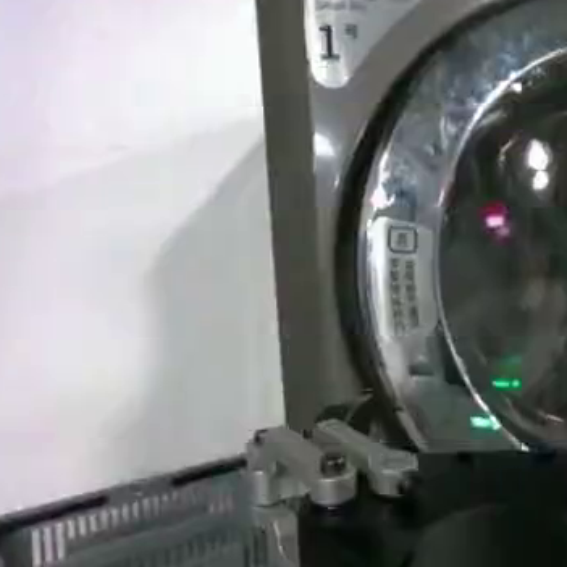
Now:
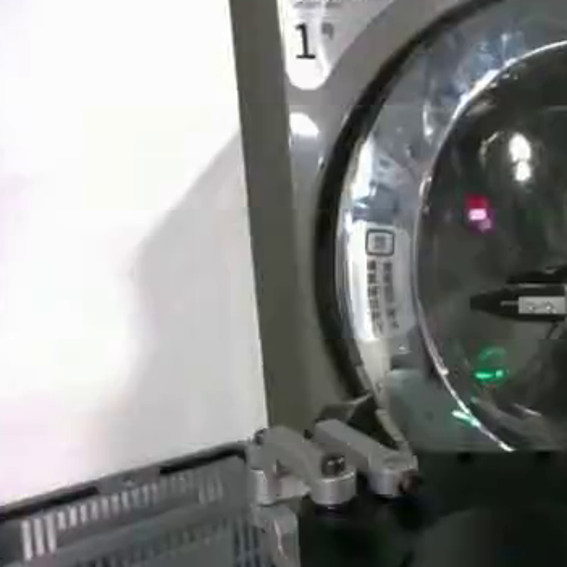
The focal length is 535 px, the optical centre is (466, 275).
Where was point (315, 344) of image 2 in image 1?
[334, 344]
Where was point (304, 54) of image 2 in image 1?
[329, 54]
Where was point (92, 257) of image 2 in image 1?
[110, 266]
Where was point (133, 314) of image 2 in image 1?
[148, 323]
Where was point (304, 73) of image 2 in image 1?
[329, 73]
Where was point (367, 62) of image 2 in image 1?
[391, 63]
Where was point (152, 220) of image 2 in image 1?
[170, 230]
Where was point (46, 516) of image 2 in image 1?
[55, 524]
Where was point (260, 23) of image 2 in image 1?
[286, 24]
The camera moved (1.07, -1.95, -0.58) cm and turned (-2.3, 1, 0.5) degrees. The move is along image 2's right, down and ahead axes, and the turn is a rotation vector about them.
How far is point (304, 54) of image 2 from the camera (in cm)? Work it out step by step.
Match in image 1: (329, 54)
Lens distortion: small
Corrected for the turn = (329, 54) rotated by (2.3, -1, -0.5) degrees = (314, 29)
Shift in y = 29 - 54 = -25 px
Pixels from centre = 29 - 275 = -246 px
Depth = (focal length × move down - pixels from centre × move ahead) / shift = (535 × (-1.95) - (-246) × (-0.58)) / (-25) = (-1043.25 - 142.68) / (-25) = -1185.93 / (-25) = 47.4 cm
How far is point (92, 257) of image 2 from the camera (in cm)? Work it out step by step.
Match in image 1: (110, 266)
Lens distortion: small
Corrected for the turn = (110, 266) rotated by (2.3, -1, -0.5) degrees = (96, 247)
Shift in y = 247 - 257 = -10 px
Pixels from centre = 247 - 275 = -28 px
Depth = (focal length × move down - pixels from centre × move ahead) / shift = (535 × (-1.95) - (-28) × (-0.58)) / (-10) = (-1043.25 - 16.24) / (-10) = -1059.49 / (-10) = 105.9 cm
